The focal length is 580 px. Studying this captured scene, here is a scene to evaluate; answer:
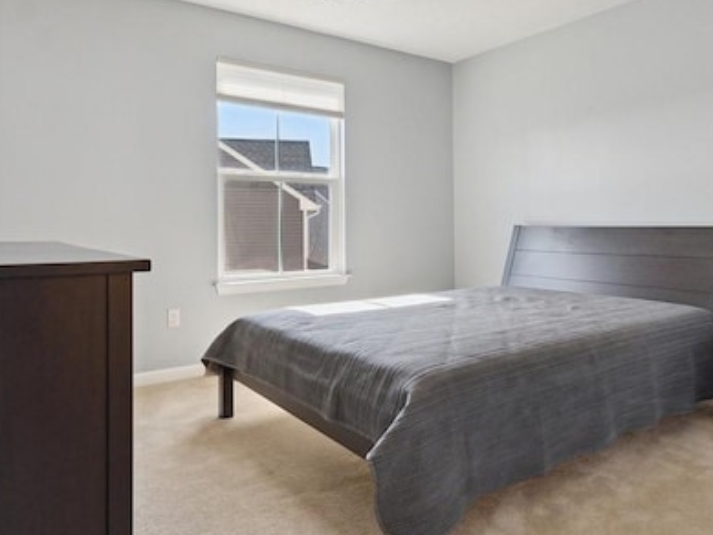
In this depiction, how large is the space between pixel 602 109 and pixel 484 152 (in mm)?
1159

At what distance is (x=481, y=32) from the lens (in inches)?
163

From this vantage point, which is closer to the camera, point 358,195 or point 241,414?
point 241,414

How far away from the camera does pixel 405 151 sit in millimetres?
4752

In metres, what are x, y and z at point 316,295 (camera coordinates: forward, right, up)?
(4.42, -0.29, -0.20)

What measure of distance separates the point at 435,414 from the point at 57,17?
3.11 metres

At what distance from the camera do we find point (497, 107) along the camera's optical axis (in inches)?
180

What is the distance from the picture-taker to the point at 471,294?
11.8 ft

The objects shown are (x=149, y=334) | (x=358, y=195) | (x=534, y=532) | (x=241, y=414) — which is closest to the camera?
(x=534, y=532)

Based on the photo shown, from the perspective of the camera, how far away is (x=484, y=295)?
3522 mm

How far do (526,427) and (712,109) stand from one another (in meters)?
2.39

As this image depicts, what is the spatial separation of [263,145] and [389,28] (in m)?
1.25

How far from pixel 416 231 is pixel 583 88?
1750mm

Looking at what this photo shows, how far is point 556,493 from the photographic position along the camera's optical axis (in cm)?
212

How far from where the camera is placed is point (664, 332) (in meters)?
2.58

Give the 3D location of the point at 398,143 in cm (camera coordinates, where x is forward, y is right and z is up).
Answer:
(470, 36, 103)

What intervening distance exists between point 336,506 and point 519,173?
3.10 meters

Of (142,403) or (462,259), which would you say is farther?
(462,259)

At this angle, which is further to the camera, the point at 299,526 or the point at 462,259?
the point at 462,259

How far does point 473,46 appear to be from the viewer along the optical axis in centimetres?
450

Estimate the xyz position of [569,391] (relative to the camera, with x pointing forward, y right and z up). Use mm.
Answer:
(2148, 803, -462)

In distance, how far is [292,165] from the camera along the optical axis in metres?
4.27

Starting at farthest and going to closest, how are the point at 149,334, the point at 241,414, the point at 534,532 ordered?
the point at 149,334 → the point at 241,414 → the point at 534,532
